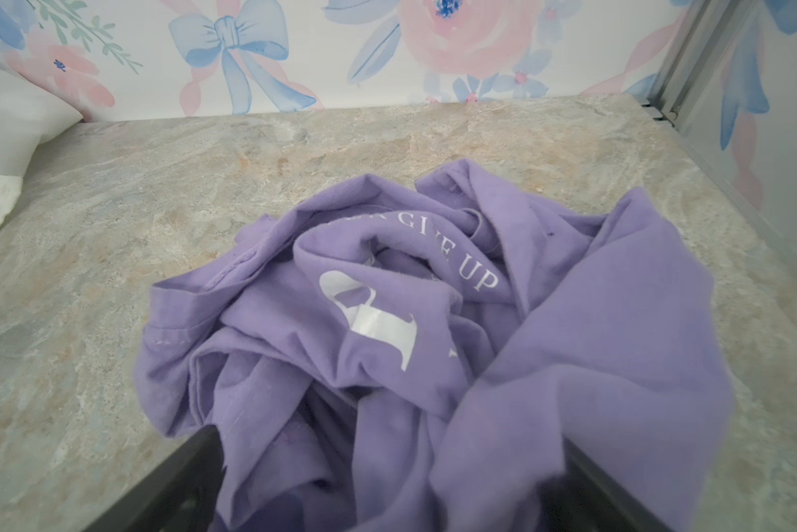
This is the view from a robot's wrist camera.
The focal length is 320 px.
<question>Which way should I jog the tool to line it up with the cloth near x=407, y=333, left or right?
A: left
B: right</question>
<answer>B</answer>
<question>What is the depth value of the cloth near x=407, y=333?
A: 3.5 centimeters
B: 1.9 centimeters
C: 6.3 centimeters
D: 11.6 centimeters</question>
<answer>D</answer>
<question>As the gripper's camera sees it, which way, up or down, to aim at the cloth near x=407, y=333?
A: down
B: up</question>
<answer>B</answer>
